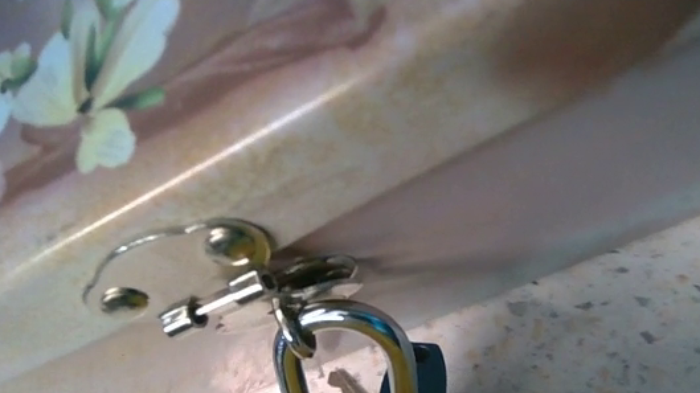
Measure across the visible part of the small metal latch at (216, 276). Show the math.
Real size ≈ 3.0 cm
Edges: (84, 300), (336, 255)
Size in the image = sqrt((336 - 84)^2 + (300 - 255)^2) = 256 px
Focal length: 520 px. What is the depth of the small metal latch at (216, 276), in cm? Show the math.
Distance from the camera = focal length * real size / size in the image = 520 * 3.0 / 256 = 6.1 cm
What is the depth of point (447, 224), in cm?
7.1
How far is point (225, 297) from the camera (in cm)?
6.1
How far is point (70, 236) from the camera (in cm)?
5.0
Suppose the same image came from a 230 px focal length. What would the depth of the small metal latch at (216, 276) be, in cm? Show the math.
Distance from the camera = focal length * real size / size in the image = 230 * 3.0 / 256 = 2.7 cm
